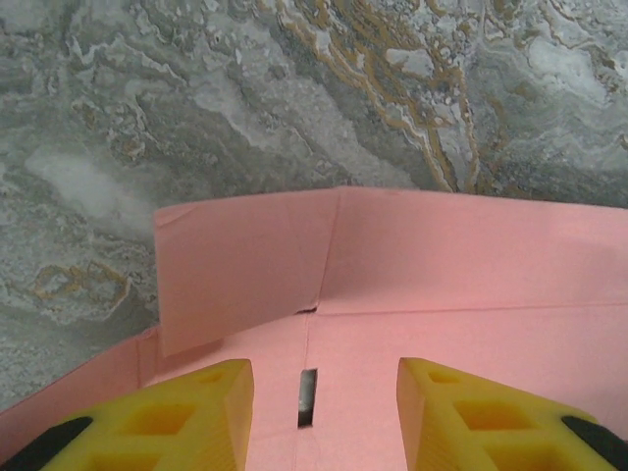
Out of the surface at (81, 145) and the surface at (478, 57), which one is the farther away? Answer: The surface at (478, 57)
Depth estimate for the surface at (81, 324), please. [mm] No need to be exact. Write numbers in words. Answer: One hundred one millimetres
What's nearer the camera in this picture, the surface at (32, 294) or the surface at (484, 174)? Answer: The surface at (32, 294)
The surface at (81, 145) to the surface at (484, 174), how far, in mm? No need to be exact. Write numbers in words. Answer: One hundred twenty-two millimetres
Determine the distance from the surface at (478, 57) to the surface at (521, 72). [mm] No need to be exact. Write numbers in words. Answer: Eighteen millimetres
